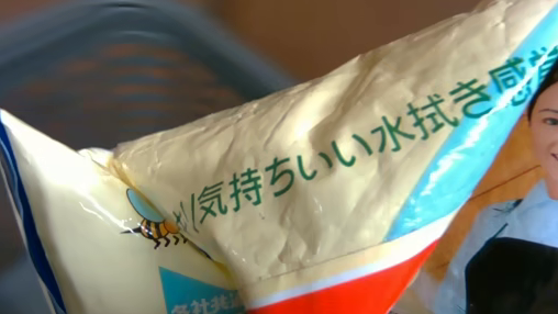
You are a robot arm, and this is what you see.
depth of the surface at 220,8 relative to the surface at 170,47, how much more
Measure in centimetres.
33.0 cm
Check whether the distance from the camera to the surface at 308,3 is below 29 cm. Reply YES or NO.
NO
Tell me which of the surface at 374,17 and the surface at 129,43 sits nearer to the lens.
the surface at 129,43
